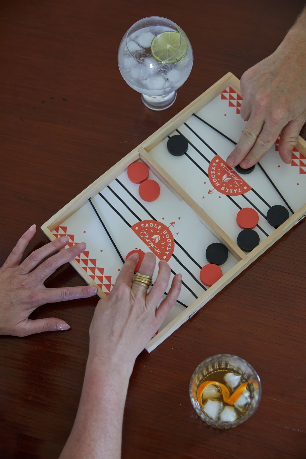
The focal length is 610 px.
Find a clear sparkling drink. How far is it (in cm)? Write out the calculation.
Location: (153, 64)
Edges: (151, 17), (160, 108)
Size in the image = sqrt((160 - 151)^2 + (108 - 17)^2) = 91 px
Real size: about 12.3 cm
Depth = focal length * real size / size in the image = 610 * 12.3 / 91 = 82.5 cm
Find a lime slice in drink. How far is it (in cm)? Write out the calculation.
Location: (168, 47)
Edges: (151, 46), (186, 48)
Size in the image = sqrt((186 - 151)^2 + (48 - 46)^2) = 35 px
Real size: about 4.7 cm
Depth = focal length * real size / size in the image = 610 * 4.7 / 35 = 81.9 cm
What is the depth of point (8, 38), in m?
0.962
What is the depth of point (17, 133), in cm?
90.5
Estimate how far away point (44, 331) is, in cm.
79.9
